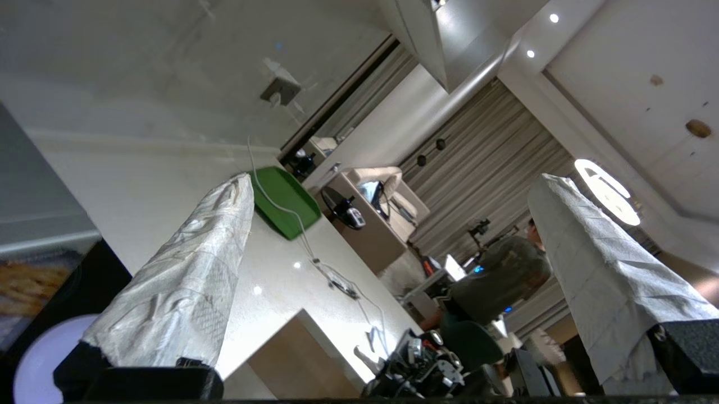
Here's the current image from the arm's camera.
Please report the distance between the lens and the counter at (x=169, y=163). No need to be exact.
The counter at (x=169, y=163) is at a depth of 104 cm.

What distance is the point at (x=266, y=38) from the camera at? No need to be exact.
Seen from the camera, the point at (x=266, y=38) lies at a depth of 100 cm.

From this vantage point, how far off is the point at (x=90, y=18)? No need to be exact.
The camera depth at the point at (x=90, y=18) is 64 cm.

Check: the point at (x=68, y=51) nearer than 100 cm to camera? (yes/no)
yes

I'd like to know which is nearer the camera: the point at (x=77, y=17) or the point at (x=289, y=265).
Of the point at (x=77, y=17) and the point at (x=289, y=265), the lower depth value goes to the point at (x=77, y=17).

